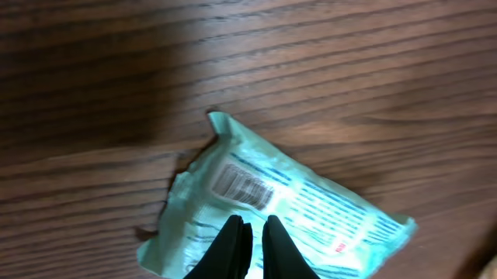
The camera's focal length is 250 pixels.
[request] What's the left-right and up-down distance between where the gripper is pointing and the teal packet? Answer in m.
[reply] 0.001 m left, 0.013 m up
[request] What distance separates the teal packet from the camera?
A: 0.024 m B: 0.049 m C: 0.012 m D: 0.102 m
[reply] D
